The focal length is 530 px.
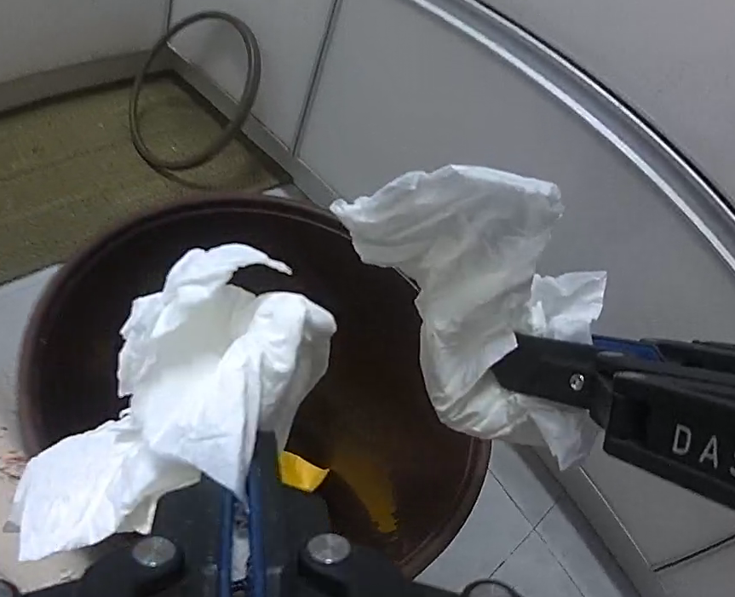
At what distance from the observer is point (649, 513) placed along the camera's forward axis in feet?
1.592

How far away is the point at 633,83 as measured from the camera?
0.366 metres

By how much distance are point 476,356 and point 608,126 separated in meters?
0.339

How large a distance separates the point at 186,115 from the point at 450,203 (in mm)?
813

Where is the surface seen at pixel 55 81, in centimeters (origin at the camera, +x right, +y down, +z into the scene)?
(-49.5, -37.4, 70.5)

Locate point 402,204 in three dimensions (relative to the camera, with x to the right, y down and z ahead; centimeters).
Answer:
(1.0, -2.6, 14.4)

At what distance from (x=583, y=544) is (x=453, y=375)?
1.866 ft

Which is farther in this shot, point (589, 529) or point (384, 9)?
point (589, 529)

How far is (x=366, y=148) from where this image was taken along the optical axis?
608mm

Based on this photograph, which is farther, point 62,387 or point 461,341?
point 62,387

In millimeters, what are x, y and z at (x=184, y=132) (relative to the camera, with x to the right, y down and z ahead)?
(-291, -279, 797)

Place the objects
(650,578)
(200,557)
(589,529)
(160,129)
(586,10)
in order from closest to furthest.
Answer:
(200,557) → (586,10) → (650,578) → (589,529) → (160,129)

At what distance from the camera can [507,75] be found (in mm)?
444

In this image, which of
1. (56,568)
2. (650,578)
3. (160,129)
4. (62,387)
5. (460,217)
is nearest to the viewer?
(460,217)

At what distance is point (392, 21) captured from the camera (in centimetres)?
50.3

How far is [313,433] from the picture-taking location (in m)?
0.455

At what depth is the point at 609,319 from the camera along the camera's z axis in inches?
18.11

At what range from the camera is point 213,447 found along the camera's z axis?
10.6 cm

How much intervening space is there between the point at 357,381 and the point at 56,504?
299mm

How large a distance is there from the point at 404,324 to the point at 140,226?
179 mm

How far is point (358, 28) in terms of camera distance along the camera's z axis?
1.761 feet

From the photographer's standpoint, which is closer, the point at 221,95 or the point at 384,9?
the point at 384,9

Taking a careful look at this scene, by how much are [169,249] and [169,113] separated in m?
0.624
